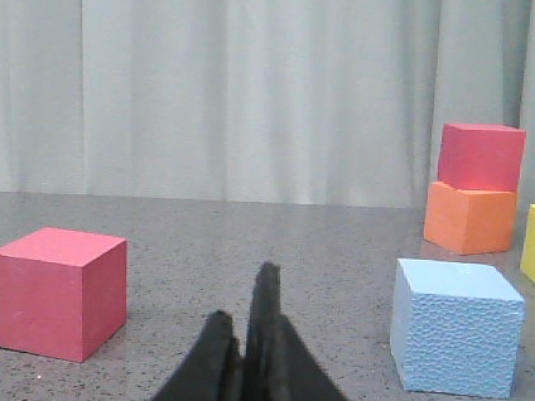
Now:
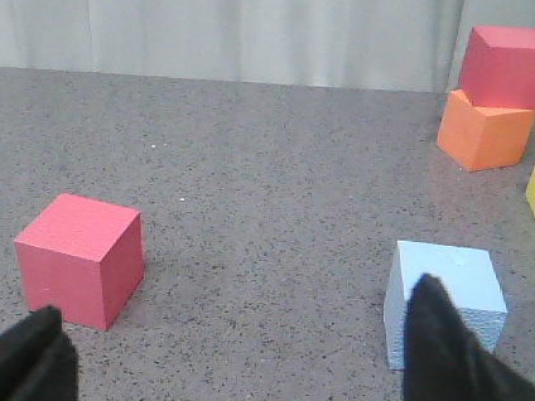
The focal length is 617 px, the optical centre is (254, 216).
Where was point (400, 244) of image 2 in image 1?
[402, 261]
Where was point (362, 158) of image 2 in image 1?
[352, 246]
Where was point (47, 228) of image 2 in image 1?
[27, 247]
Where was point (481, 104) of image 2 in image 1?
[463, 186]
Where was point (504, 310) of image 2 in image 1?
[521, 302]
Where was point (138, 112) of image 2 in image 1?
[125, 218]
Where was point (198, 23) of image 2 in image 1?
[187, 145]
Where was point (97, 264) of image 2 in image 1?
[80, 270]
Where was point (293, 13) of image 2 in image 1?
[276, 134]
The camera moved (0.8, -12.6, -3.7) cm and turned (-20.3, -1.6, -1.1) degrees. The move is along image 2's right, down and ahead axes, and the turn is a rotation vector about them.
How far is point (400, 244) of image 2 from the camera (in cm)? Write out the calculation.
In image 1: (402, 261)
Lens distortion: small
Without the rotation = (402, 261) rotated by (20.3, 1.6, 1.1) degrees = (428, 40)
Parallax in y = 40 - 244 = -204 px
Pixels from centre = 40 - 216 = -176 px
Depth = (focal length * move down - pixels from centre * move ahead) / parallax = (617 * (-12.6) - (-176) * (-3.7)) / (-204) = (-7774.2 - 651.2) / (-204) = -8425.4 / (-204) = 41.3 cm
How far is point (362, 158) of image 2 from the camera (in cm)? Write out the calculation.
In image 1: (352, 246)
Lens distortion: small
Without the rotation = (352, 246) rotated by (20.3, 1.6, 1.1) degrees = (377, 23)
Parallax in y = 23 - 158 = -135 px
Pixels from centre = 23 - 216 = -193 px
Depth = (focal length * move down - pixels from centre * move ahead) / parallax = (617 * (-12.6) - (-193) * (-3.7)) / (-135) = (-7774.2 - 714.1) / (-135) = -8488.3 / (-135) = 62.9 cm
